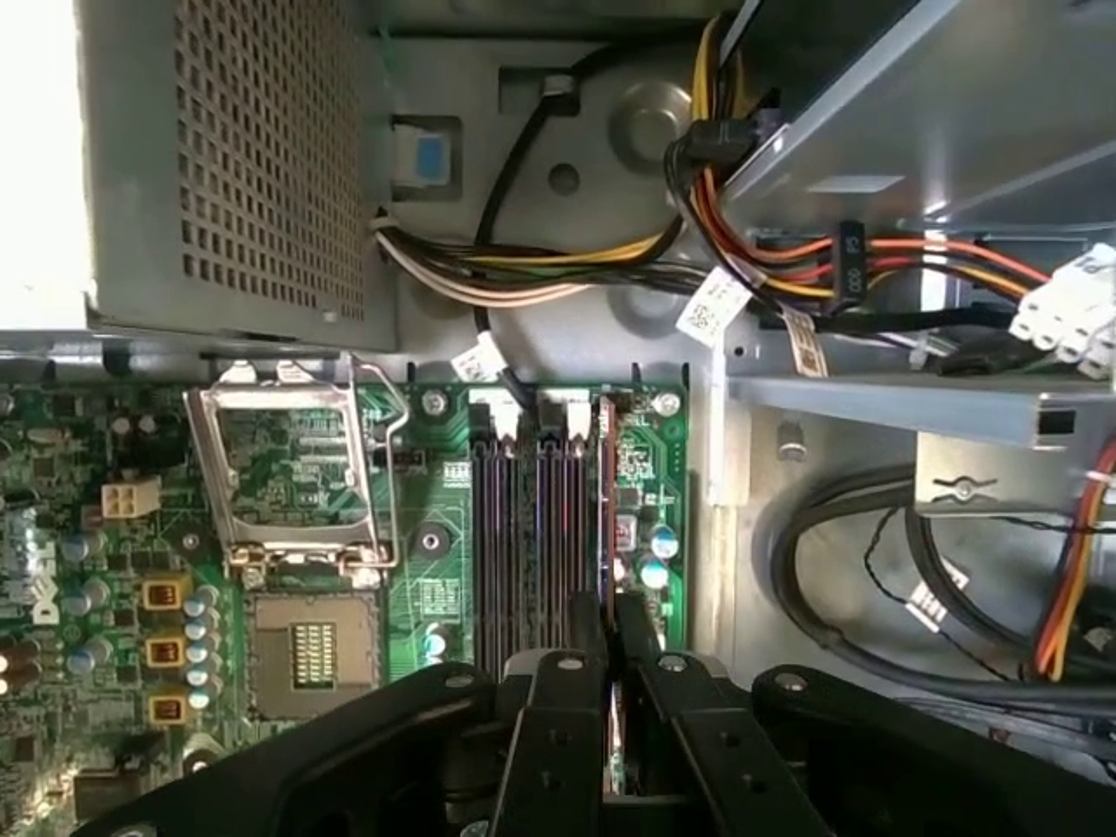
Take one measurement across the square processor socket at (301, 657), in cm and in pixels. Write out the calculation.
Actual span: about 3.9 cm
Edge pixels: (253, 657), (377, 657)
Span in the image = 377 - 253 = 124 px
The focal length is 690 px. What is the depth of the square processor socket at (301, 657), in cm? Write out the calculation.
Distance from the camera = focal length * actual span / span in the image = 690 * 3.9 / 124 = 21.7 cm
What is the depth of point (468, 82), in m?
0.215
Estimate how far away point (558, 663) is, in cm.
12.2
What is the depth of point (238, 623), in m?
0.218
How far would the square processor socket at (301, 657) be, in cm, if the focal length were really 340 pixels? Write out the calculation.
Distance from the camera = focal length * actual span / span in the image = 340 * 3.9 / 124 = 10.7 cm
